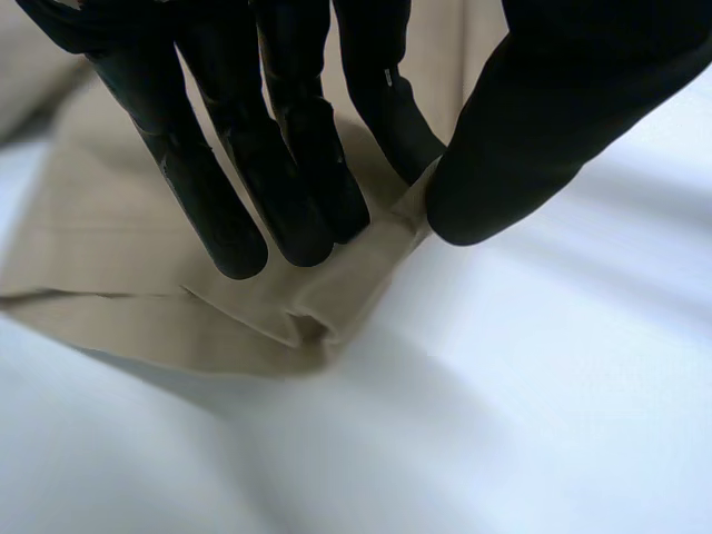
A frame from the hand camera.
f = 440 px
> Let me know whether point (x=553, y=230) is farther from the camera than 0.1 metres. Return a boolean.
true
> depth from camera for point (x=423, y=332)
Point (x=423, y=332) lies at roughly 0.227 metres from the camera.
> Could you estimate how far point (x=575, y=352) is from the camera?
The photo places point (x=575, y=352) at a depth of 0.212 metres.
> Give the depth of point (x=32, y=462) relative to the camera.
The camera sees point (x=32, y=462) at a depth of 0.235 metres.
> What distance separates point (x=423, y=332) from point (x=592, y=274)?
The real-world distance between point (x=423, y=332) and point (x=592, y=274) is approximately 0.092 metres.
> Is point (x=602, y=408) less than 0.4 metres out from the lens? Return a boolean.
true
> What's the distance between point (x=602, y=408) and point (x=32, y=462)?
Straight-line distance, point (x=602, y=408) to point (x=32, y=462): 0.294 metres.
